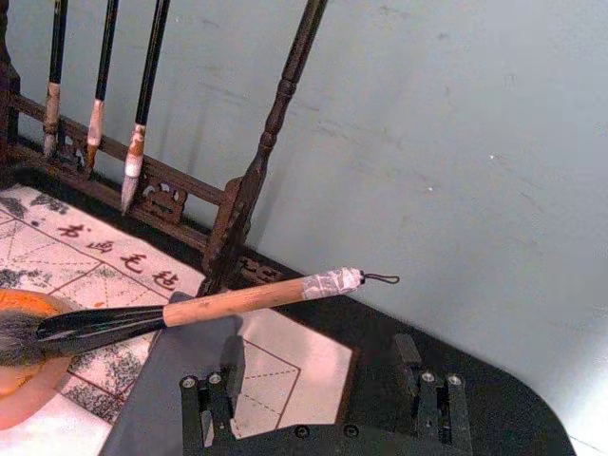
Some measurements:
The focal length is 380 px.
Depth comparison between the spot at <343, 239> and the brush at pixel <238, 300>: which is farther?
The spot at <343, 239> is farther.

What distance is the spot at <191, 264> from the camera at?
Roughly 387 millimetres from the viewpoint.

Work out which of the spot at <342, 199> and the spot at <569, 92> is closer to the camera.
Looks like the spot at <569, 92>.

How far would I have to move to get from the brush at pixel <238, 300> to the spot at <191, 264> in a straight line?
Around 193 millimetres.

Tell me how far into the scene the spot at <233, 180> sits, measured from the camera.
The depth is 300 millimetres.

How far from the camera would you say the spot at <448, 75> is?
About 344 millimetres from the camera.

